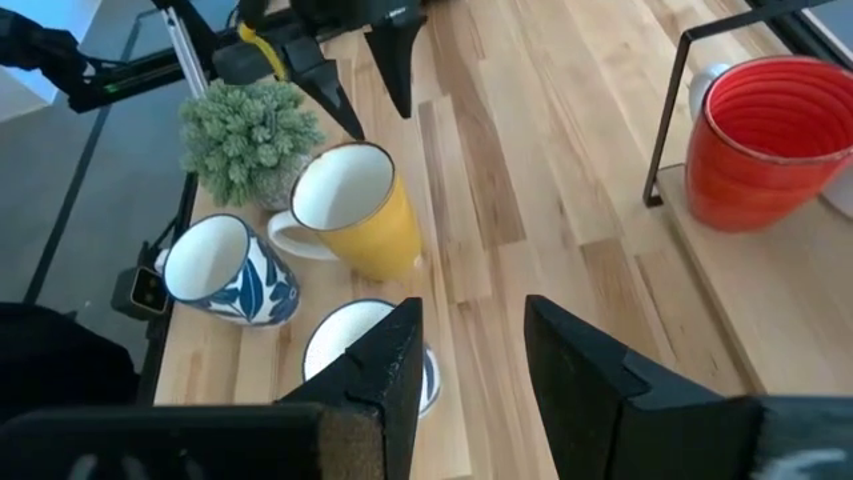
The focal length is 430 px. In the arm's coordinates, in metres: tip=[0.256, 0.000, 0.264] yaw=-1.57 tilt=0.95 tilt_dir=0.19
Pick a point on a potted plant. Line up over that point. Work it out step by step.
Potted plant: at (248, 134)
Going straight down, the gripper lands at: (537, 450)
Offset right in the image ≈ -0.244 m
Offset up in the image ≈ 0.277 m
Image right, in the arm's axes = (cos(yaw), sin(yaw)) = (cos(-1.57), sin(-1.57)) = (0.001, -1.000)
Image up, in the arm's axes = (-sin(yaw), cos(yaw)) = (1.000, 0.001)
Move = offset right · image right + offset up · image up = -0.244 · (0.001, -1.000) + 0.277 · (1.000, 0.001) = (0.277, 0.244) m
Goal = tip + move = (0.256, 0.000) + (0.277, 0.244) = (0.533, 0.244) m
Distance to move = √(0.277² + 0.244²) = 0.369 m
Lined up to begin with (within 0.02 m)? 0.369 ≥ 0.02, so no
